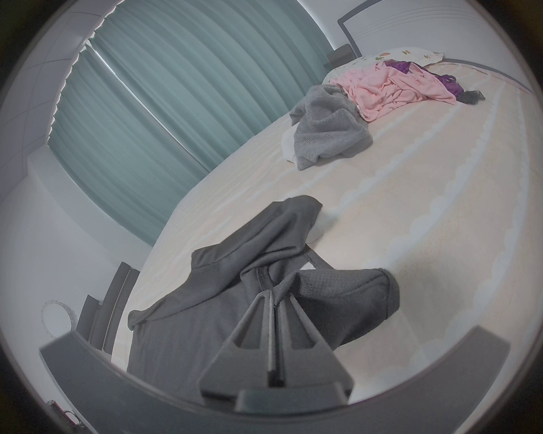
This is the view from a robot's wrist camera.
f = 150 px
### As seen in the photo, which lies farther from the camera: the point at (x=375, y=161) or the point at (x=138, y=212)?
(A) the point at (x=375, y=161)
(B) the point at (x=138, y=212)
(B)

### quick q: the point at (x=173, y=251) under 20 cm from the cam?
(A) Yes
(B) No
(B)

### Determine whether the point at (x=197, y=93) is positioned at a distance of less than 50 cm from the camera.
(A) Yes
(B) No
(B)

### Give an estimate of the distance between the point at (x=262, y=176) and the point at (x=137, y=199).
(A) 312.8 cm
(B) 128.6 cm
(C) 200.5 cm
(C)

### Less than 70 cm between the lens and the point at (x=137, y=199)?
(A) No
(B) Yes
(A)

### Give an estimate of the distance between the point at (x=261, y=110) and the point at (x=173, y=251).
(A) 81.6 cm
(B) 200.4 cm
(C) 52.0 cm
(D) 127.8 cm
(D)

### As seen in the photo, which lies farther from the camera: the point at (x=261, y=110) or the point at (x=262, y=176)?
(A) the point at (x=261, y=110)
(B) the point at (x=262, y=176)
(A)

